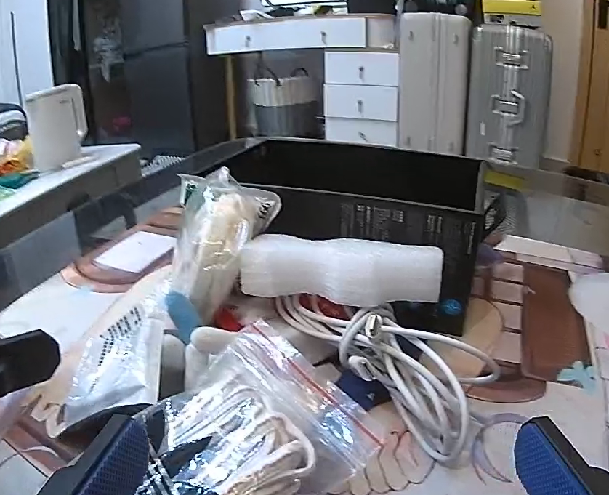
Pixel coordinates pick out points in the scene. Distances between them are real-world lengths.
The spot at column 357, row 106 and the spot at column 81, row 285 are 1.969 metres apart.
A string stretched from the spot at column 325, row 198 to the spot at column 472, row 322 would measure 0.115 metres.
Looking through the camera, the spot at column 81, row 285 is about 0.316 metres away.
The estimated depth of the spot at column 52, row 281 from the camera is 0.325 metres.
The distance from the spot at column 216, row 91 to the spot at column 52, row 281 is 2.342 metres.
